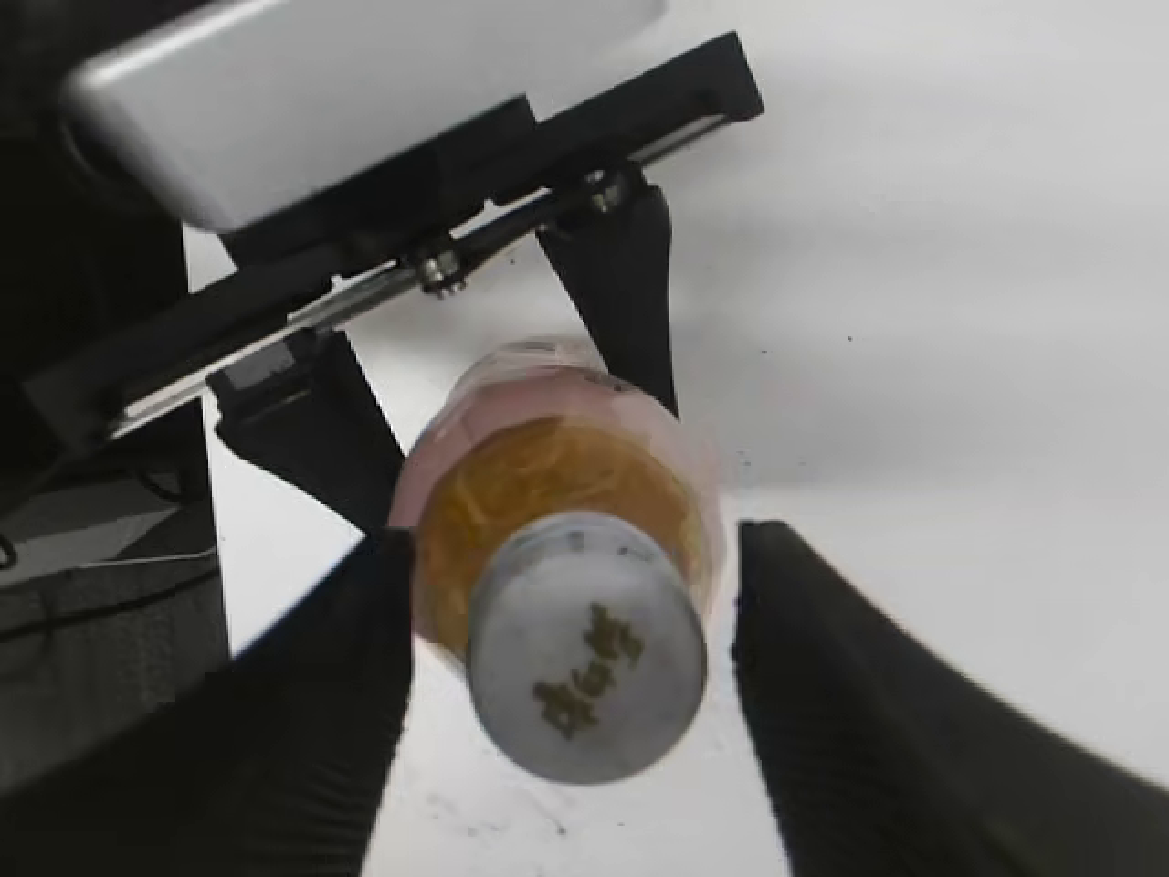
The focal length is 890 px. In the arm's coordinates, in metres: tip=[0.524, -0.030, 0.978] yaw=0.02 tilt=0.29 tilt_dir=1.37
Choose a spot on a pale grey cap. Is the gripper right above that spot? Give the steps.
Pale grey cap: pixel (585, 649)
Going straight down, the gripper lands at: (580, 592)
Error right in the image ≈ -0.001 m
Error up in the image ≈ -0.002 m
Image right, in the arm's axes = (cos(yaw), sin(yaw)) = (cos(0.02), sin(0.02)) = (1.000, 0.020)
Image up, in the arm's axes = (-sin(yaw), cos(yaw)) = (-0.020, 1.000)
Move = error right × image right + error up × image up = -0.001 × (1.000, 0.020) + (-0.002) × (-0.020, 1.000) = (-0.001, -0.002) m
Target = tip + move = (0.524, -0.030) + (-0.001, -0.002) = (0.523, -0.032) m
Length of the move = √((-0.001)² + (-0.002)²) = 0.002 m
Lined up (within 0.02 m)? 0.002 < 0.02, so yes
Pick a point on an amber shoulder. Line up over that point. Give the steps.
Amber shoulder: pixel (530, 485)
Going straight down, the gripper lands at: (580, 592)
Error right in the image ≈ -0.006 m
Error up in the image ≈ 0.009 m
Image right, in the arm's axes = (cos(yaw), sin(yaw)) = (cos(0.02), sin(0.02)) = (1.000, 0.020)
Image up, in the arm's axes = (-sin(yaw), cos(yaw)) = (-0.020, 1.000)
Move = error right × image right + error up × image up = -0.006 × (1.000, 0.020) + 0.009 × (-0.020, 1.000) = (-0.006, 0.009) m
Target = tip + move = (0.524, -0.030) + (-0.006, 0.009) = (0.518, -0.021) m
Length of the move = √((-0.006)² + 0.009²) = 0.011 m
Lined up before moving (within 0.02 m)? 0.011 < 0.02, so yes
